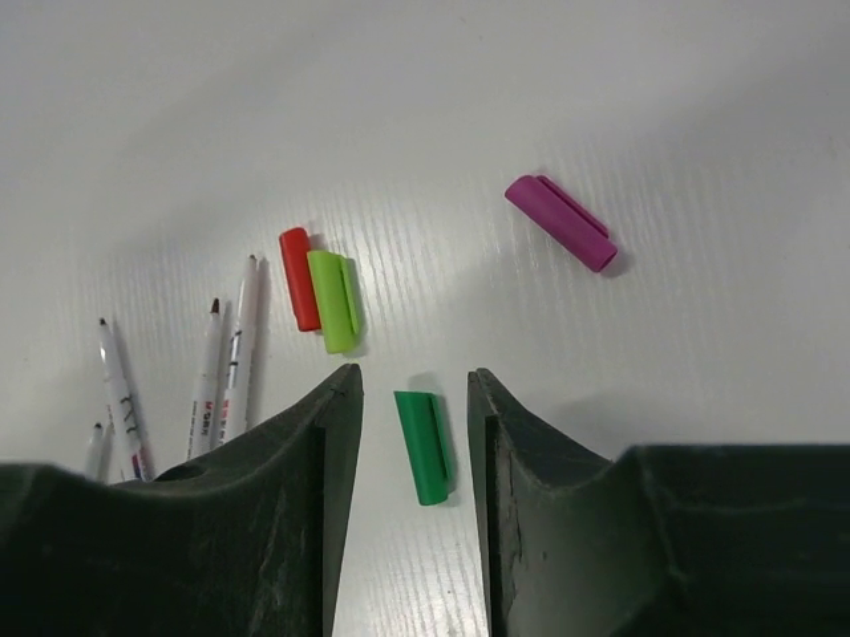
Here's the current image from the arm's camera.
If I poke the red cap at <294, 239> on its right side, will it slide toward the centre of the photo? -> No.
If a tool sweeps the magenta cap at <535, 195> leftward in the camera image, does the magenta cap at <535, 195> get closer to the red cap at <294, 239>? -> Yes.
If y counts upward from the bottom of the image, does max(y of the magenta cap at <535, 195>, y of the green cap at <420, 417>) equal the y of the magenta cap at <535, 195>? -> Yes.
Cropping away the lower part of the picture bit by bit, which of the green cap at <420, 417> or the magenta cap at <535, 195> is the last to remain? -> The magenta cap.
